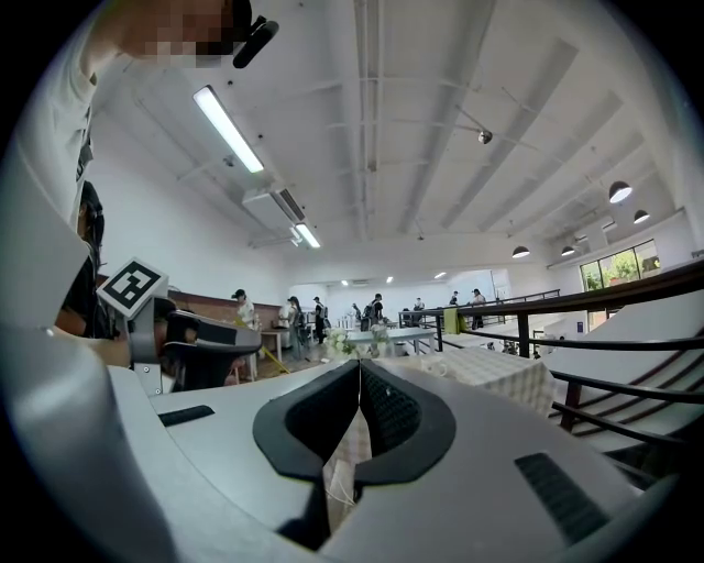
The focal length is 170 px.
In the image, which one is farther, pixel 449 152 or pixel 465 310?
pixel 449 152

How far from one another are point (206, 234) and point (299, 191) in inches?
66.63

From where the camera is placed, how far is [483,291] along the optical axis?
411.0 cm

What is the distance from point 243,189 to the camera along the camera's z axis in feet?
6.805

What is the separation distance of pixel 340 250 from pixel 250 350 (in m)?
4.535

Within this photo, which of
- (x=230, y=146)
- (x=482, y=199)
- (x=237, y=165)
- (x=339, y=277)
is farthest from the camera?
(x=339, y=277)

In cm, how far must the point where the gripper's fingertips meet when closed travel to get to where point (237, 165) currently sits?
273.0

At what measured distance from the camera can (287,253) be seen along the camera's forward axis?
459.6 centimetres

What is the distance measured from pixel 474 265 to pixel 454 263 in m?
0.585

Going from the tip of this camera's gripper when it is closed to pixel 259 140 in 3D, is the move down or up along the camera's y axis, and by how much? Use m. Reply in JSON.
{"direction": "up", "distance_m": 1.793}

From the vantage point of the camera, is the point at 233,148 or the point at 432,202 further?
the point at 432,202

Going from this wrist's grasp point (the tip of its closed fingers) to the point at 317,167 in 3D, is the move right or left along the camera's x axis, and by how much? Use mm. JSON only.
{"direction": "left", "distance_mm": 603}

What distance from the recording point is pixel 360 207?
3.113m

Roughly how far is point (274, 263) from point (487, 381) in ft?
14.624

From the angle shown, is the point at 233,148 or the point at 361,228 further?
the point at 361,228

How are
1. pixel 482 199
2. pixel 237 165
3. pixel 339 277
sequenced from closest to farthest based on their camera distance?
pixel 237 165
pixel 482 199
pixel 339 277

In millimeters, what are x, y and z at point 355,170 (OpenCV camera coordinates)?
(-40, -1614, 2205)

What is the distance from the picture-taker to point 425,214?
3.730m

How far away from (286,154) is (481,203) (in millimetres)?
4013

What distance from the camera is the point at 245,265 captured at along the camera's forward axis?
299.8cm

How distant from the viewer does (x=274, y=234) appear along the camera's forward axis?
3.266 meters

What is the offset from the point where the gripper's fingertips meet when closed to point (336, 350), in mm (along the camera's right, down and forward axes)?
(-107, 305, 696)

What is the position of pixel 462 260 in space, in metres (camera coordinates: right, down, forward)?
(2.893, -0.552, 4.176)

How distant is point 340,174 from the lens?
2.325m

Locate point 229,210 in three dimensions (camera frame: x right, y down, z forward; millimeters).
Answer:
(-2278, -1225, 2377)

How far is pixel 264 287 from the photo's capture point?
3560mm

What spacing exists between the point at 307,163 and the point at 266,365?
346.3 cm
